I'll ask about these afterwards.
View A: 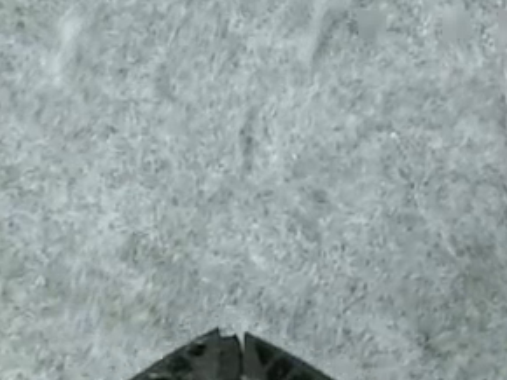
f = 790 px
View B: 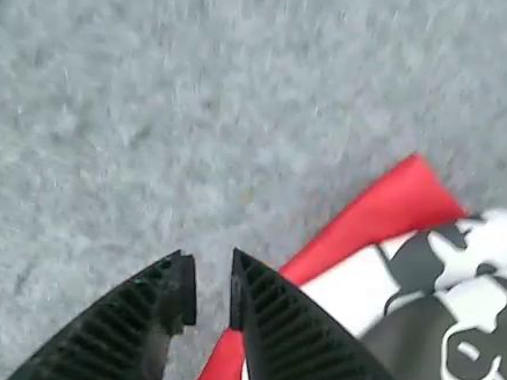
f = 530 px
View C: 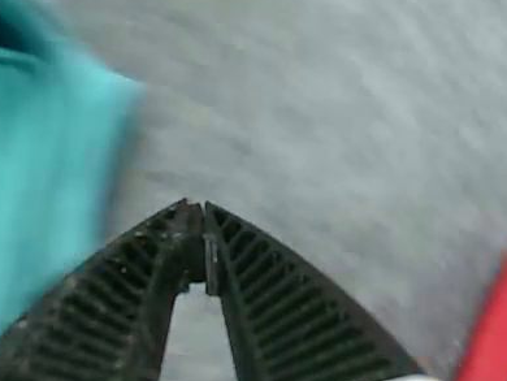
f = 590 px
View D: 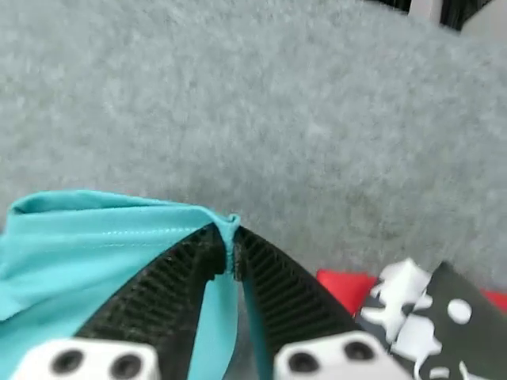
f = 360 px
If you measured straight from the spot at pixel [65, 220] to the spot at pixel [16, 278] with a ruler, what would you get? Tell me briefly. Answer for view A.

~1.9 cm

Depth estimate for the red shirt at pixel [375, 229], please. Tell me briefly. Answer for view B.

Somewhere near 22.7 cm.

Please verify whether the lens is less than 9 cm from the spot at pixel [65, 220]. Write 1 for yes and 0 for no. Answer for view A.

0

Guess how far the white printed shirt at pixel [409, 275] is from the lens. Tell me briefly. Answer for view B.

21.8 cm from the camera.

